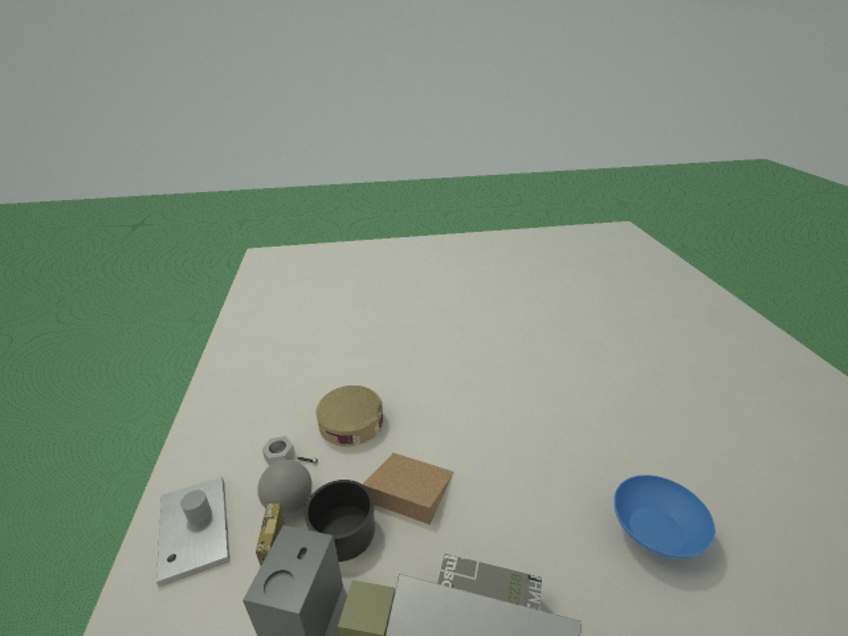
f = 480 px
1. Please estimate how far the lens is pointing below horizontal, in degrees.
32°
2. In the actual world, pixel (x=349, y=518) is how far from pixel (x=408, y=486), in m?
0.071 metres
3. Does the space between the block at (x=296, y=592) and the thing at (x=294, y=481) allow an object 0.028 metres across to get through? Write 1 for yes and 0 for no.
1
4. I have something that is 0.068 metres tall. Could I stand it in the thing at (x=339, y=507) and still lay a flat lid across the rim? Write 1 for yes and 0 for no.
0
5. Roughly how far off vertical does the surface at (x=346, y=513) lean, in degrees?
88°
